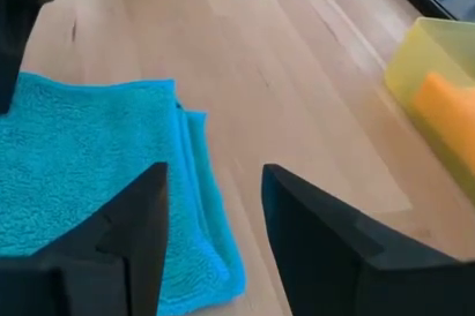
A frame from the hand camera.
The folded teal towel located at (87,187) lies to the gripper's left.
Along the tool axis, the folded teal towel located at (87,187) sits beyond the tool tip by 0.098 m.
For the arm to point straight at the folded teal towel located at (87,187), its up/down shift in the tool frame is 0.057 m down.
